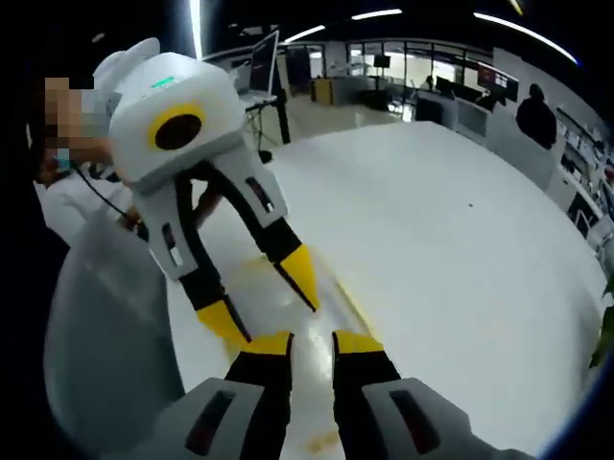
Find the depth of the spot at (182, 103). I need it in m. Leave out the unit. 0.059
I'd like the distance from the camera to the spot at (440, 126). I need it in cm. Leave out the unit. 77.8
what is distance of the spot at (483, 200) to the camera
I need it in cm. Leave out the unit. 35.5
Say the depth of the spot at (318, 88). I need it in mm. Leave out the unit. 3860
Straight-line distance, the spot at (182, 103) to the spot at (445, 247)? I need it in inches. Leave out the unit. 14.1
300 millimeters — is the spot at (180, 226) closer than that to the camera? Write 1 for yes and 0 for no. 1
